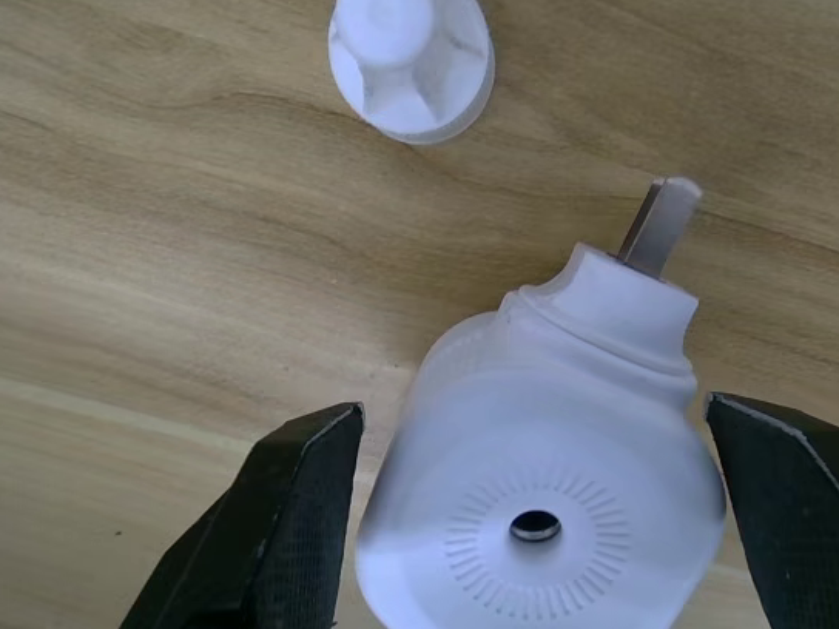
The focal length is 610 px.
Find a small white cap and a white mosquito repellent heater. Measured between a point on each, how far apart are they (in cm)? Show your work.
Small white cap: at (412, 57), depth ≈ 8.5 cm
White mosquito repellent heater: at (548, 512), depth ≈ 9.1 cm
Offset across the image ≈ 6.8 cm
Depth offset = 9.1 − 8.5 = 0.6 cm
Distance = √(offset across the image² + depth offset²) = √(6.8² + 0.6²) = 6.8 cm
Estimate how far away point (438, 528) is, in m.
0.089
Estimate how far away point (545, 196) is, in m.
0.113
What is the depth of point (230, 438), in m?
0.132
